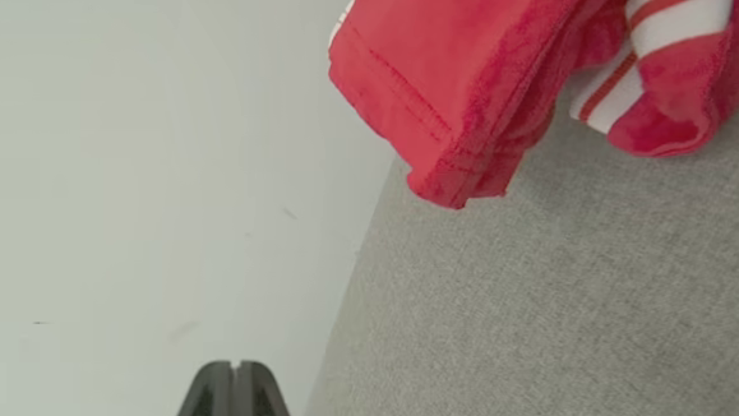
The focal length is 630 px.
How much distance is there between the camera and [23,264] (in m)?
0.519

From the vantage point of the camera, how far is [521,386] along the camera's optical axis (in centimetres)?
22.0

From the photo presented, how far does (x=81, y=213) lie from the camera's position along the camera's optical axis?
1.724 feet

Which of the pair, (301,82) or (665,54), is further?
(301,82)

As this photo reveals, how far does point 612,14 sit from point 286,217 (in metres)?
0.426

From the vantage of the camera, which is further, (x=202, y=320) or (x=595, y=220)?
(x=202, y=320)

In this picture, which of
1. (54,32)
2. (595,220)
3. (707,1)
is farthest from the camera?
(54,32)

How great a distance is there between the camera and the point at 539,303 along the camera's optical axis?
0.738ft

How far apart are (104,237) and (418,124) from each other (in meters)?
0.421

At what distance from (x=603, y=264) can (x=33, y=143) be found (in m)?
0.482

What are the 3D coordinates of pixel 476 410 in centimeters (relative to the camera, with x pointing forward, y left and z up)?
(23.9, -3.9, -7.5)

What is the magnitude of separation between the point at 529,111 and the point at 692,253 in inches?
2.13

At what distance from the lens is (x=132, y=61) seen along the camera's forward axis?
0.533 m

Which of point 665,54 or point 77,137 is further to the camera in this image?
point 77,137

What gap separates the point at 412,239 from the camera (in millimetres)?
331

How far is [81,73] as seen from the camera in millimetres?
522

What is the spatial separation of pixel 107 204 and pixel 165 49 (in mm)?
143

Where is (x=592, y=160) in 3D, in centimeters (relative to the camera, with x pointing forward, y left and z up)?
(22.3, -7.0, 1.4)

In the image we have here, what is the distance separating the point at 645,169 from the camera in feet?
0.659

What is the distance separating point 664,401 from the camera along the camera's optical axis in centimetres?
17.0

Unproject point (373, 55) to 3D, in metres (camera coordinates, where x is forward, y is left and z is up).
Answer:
(0.220, 0.000, 0.050)

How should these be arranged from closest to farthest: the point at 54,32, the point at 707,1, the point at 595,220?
the point at 707,1 < the point at 595,220 < the point at 54,32

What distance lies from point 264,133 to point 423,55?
1.231 feet
